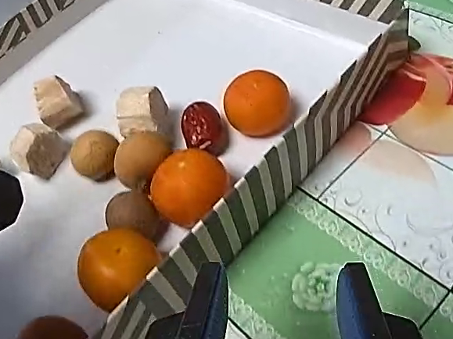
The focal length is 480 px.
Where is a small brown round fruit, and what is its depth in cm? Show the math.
Pixel: (128, 209)
Edge pixels: (108, 204), (161, 219)
Apparent size = √((161 - 108)² + (219 - 204)²) = 55 px
Actual size ≈ 2.3 cm
Depth = focal length · actual size / apparent size = 480 · 2.3 / 55 = 20.1 cm
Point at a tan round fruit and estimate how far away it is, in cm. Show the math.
Pixel: (145, 149)
Edge pixels: (120, 181), (156, 133)
Apparent size = √((156 - 120)² + (181 - 133)²) = 60 px
Actual size ≈ 2.7 cm
Depth = focal length · actual size / apparent size = 480 · 2.7 / 60 = 21.6 cm
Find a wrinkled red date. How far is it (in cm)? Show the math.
Pixel: (202, 125)
Edge pixels: (179, 120), (226, 132)
Apparent size = √((226 - 179)² + (132 - 120)²) = 49 px
Actual size ≈ 2.2 cm
Depth = focal length · actual size / apparent size = 480 · 2.2 / 49 = 21.6 cm
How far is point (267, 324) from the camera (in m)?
0.17
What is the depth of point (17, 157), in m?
0.22
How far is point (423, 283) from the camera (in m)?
0.17
